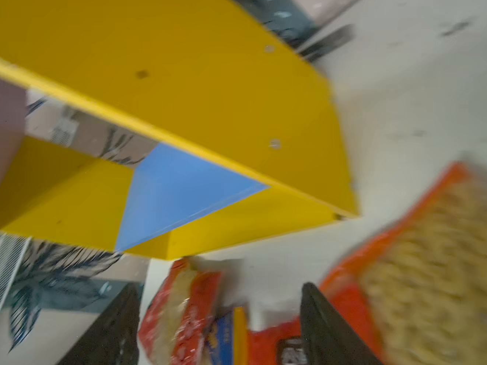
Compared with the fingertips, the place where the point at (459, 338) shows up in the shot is lower.
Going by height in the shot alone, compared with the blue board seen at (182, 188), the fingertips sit lower.
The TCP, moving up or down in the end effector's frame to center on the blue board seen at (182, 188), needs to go 12.1 centimeters down.
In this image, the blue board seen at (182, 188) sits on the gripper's left.
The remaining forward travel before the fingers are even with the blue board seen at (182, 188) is 24.9 centimeters.
